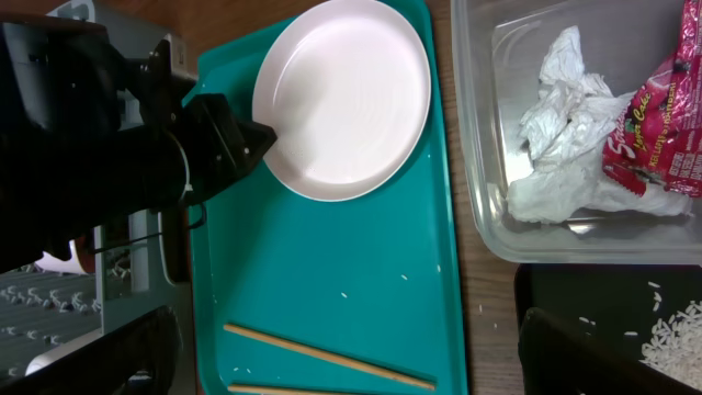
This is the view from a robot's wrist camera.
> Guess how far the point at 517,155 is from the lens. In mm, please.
Its depth is about 273 millimetres.
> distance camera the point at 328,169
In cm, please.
Roughly 34.9 centimetres.
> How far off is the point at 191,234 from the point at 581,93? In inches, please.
16.0 inches or so.
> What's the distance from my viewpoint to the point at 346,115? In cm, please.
About 34.1 centimetres.
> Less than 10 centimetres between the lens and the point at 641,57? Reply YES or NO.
NO.
